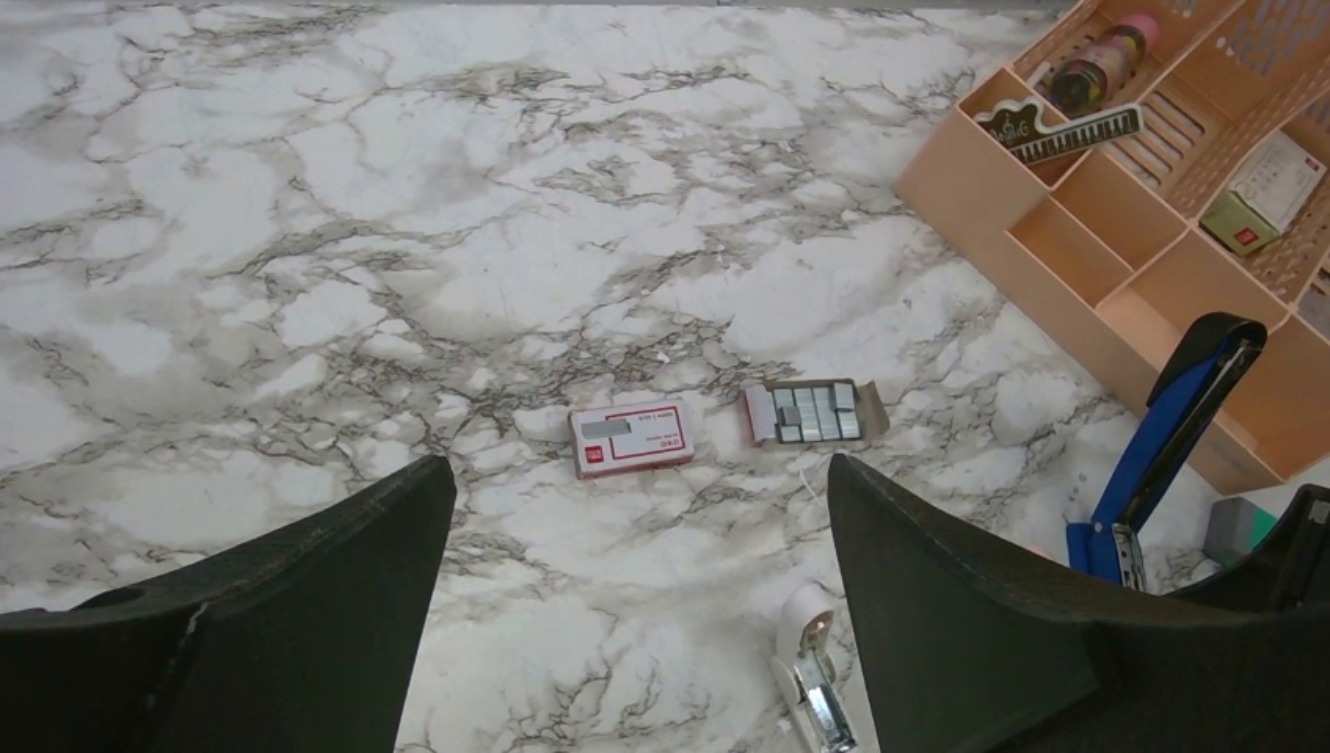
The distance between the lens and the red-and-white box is 39.2 centimeters.
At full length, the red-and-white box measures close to 6.7 centimeters.
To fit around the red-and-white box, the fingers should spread 3.7 centimeters.
